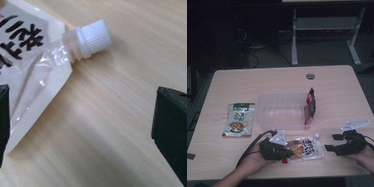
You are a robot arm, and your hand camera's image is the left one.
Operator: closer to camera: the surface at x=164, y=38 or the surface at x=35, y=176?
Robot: Closer: the surface at x=35, y=176
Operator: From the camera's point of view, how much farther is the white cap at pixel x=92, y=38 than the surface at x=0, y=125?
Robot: 69 millimeters farther.
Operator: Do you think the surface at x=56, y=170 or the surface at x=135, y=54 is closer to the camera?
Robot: the surface at x=56, y=170
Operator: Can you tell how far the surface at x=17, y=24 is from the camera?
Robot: The camera is 160 millimeters from the surface at x=17, y=24.
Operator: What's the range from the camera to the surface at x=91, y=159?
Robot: I'd estimate 135 millimeters.
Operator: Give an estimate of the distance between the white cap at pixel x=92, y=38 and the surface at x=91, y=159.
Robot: About 70 millimeters apart.
